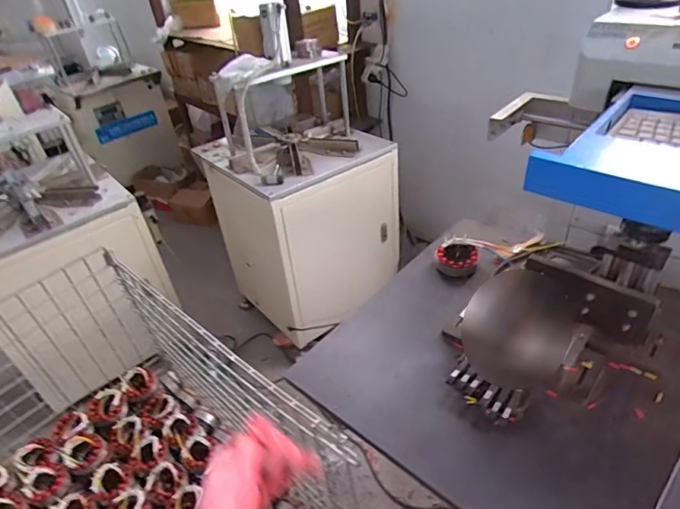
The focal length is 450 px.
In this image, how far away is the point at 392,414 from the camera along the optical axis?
69.4 cm

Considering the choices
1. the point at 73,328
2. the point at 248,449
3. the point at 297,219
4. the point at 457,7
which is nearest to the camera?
the point at 248,449

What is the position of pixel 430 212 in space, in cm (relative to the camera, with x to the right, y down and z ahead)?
(44.7, -21.0, 222.8)

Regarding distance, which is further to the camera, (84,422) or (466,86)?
(466,86)

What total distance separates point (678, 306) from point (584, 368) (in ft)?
0.833

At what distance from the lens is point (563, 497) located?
22.62 inches

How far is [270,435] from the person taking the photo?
1.346 feet

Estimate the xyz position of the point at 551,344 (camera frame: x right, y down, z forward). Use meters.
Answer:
(0.342, 0.146, 0.728)

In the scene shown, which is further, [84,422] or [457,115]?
[457,115]

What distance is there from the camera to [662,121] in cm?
60.7

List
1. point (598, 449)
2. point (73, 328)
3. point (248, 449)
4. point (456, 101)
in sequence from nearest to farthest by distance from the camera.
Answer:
point (248, 449), point (598, 449), point (73, 328), point (456, 101)

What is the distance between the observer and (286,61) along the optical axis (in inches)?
57.60

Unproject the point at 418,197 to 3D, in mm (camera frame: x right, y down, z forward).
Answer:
(395, -284, 2252)

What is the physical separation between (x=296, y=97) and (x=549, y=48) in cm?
100.7

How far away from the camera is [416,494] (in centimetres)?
136.5

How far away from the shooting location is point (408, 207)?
2.319 meters

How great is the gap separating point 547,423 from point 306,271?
109.3 cm

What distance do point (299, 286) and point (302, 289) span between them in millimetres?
25

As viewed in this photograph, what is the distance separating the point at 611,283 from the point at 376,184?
1.039 metres

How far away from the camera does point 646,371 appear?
70.3 cm

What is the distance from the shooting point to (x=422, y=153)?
6.985 feet

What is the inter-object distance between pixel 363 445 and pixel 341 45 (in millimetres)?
1661

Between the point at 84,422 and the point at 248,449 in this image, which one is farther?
the point at 84,422
